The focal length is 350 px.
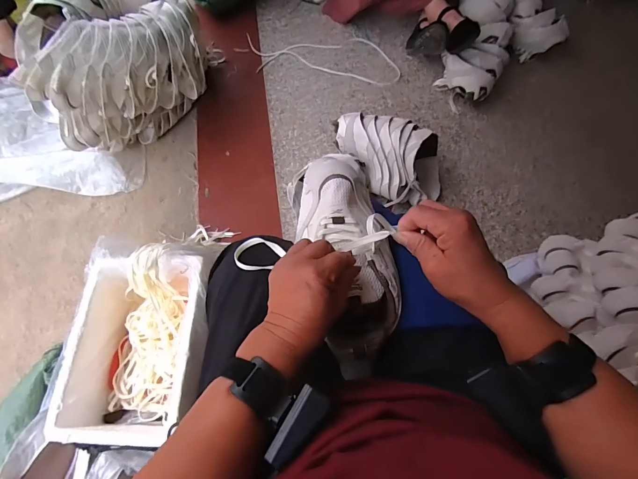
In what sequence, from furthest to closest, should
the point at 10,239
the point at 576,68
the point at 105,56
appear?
the point at 576,68, the point at 10,239, the point at 105,56

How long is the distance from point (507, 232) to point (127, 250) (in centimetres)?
92.2

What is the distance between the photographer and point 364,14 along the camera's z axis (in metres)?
1.25

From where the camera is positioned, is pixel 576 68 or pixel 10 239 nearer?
pixel 10 239

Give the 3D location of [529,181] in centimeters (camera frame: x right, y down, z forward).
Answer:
(60.7, -16.6, 100.0)

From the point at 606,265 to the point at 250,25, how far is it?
122.3 centimetres

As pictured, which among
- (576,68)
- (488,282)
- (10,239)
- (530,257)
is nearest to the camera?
(488,282)

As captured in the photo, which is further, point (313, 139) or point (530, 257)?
point (313, 139)

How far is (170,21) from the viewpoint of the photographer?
2.603 ft

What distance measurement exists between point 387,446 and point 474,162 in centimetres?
93.1

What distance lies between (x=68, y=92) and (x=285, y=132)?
0.52 meters

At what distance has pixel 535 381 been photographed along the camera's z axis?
11.05 inches

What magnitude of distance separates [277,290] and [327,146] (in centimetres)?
74.2

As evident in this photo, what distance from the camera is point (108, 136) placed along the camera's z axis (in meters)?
0.89

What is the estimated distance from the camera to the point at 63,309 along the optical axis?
89.1cm

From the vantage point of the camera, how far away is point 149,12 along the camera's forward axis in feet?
2.56

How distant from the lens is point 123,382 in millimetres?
731

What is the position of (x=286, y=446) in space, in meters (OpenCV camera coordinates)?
(-0.027, 0.175, 0.292)

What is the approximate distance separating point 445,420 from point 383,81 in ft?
3.60

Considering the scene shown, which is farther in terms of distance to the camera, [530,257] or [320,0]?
[320,0]

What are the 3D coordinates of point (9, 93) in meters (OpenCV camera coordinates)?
(-0.975, -0.460, 1.093)

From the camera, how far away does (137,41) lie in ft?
2.48

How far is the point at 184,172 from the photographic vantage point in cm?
97.2
